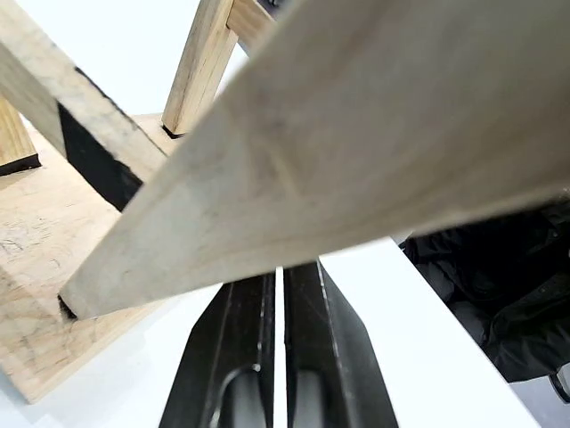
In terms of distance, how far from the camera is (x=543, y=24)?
8.4cm

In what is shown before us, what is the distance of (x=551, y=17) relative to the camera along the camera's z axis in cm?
8.2
